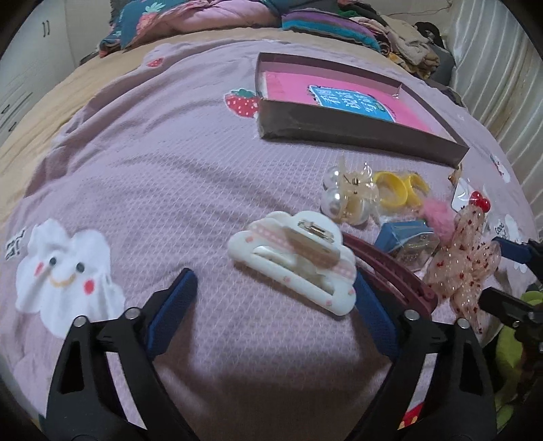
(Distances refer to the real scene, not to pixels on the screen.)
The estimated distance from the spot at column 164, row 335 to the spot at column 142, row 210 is 9.3 centimeters.
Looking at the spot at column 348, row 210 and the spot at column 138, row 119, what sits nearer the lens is the spot at column 348, row 210.
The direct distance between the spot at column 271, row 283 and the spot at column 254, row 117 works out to 17.5 centimeters.
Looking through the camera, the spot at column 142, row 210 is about 12.9 centimeters away.
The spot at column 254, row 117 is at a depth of 21.0 centimeters.
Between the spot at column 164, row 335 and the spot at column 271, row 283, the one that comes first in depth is the spot at column 164, row 335.
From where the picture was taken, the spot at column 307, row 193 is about 15.5 centimeters away.
